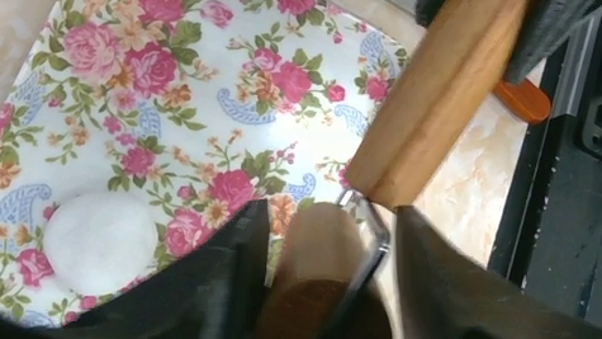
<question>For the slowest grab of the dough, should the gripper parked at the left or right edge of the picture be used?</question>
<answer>Right.</answer>
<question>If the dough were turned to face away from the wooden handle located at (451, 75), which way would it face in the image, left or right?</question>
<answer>Left.</answer>
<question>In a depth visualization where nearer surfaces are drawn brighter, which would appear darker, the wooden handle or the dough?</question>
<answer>The dough.</answer>
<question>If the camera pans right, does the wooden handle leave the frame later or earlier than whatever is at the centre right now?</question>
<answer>Later.</answer>
